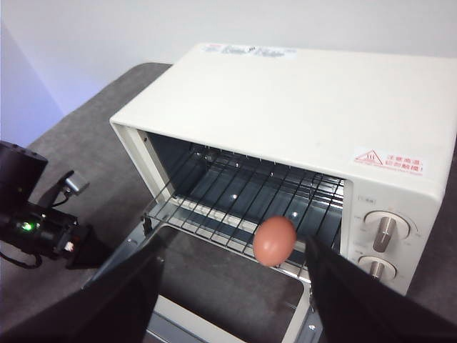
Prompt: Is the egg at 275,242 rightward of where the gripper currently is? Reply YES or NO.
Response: YES

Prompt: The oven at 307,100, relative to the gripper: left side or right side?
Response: The oven at 307,100 lies to the gripper's right.

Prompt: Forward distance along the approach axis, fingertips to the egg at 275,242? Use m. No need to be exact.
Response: The remaining forward travel before the fingers are even with the egg at 275,242 is 0.18 m.

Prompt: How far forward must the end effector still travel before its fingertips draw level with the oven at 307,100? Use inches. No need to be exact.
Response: Along the tool axis, the oven at 307,100 sits beyond the tool tip by 10 in.

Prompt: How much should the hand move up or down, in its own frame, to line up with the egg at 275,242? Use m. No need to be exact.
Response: For the arm to point straight at the egg at 275,242, its up/down shift in the gripper's own frame is 0.12 m down.

